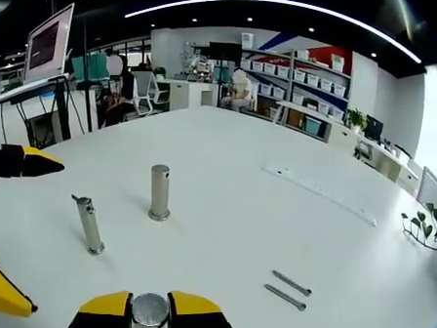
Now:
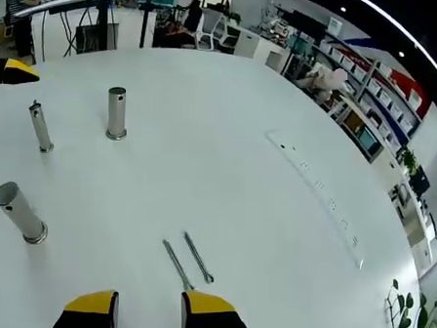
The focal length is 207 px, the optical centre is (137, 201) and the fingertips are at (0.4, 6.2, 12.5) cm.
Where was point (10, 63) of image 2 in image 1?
[27, 150]
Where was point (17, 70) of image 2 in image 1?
[38, 158]
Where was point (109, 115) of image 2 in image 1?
[153, 196]
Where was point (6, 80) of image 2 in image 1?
[25, 172]
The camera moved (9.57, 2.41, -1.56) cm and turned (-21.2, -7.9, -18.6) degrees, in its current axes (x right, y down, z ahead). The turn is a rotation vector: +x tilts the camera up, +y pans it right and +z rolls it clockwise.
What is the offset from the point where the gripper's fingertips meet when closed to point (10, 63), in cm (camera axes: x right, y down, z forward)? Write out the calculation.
Match in image 1: (27, 150)
Lens distortion: too large to triangulate
Depth by eye ≈ 16.3 cm
Right of the camera ≈ -14.6 cm
Down from the camera ≈ -15.8 cm
From the fingertips = (right, down, depth) − fingertips = (-14.6, -15.8, 16.3) − (0.4, 6.2, 12.5) = (-15.0, -22.0, 3.8) cm
If I closed now, would that point be between the fingertips? no
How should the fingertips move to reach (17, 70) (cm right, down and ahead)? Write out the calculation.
Match in image 1: (38, 158)
Lens distortion: too large to triangulate
Depth by eye ≈ 17.1 cm
Right of the camera ≈ -13.9 cm
Down from the camera ≈ -15.0 cm
From the fingertips = (right, down, depth) − fingertips = (-13.9, -15.0, 17.1) − (0.4, 6.2, 12.5) = (-14.3, -21.2, 4.6) cm
If I closed now, would that point be between the fingertips? no
